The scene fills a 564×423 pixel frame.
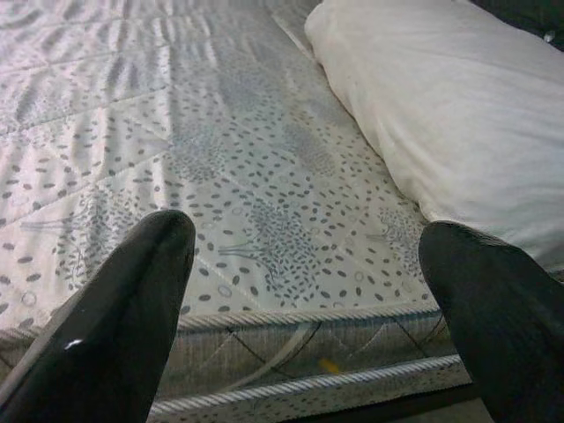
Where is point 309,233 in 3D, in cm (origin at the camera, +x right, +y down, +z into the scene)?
(2.2, 2.3, 33.7)

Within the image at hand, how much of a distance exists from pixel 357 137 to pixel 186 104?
242 mm

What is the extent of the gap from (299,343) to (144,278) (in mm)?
226

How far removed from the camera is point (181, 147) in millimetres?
375

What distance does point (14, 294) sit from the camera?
22.6 centimetres

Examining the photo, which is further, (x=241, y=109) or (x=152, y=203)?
(x=241, y=109)

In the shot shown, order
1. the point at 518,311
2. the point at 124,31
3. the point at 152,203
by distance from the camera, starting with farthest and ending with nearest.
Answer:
the point at 124,31
the point at 152,203
the point at 518,311

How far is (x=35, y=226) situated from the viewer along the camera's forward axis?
263mm

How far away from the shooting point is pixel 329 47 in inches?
24.15

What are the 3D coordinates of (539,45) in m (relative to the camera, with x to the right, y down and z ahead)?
(0.330, -0.214, 0.467)

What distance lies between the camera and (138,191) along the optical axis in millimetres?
314

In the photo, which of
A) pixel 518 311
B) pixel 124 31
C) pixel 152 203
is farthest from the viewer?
pixel 124 31

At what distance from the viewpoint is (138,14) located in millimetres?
598

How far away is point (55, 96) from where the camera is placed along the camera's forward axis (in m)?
0.379

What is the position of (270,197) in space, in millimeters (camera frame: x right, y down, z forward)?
(-16, -12, 357)

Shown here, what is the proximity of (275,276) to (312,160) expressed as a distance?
187 millimetres

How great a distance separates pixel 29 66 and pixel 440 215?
481 millimetres

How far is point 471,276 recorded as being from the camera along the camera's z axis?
0.254 feet

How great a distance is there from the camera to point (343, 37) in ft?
1.920

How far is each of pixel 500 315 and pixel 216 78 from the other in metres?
0.507

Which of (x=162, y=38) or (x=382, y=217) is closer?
(x=382, y=217)

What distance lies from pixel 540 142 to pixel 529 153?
0.016 m

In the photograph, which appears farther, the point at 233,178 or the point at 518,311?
the point at 233,178
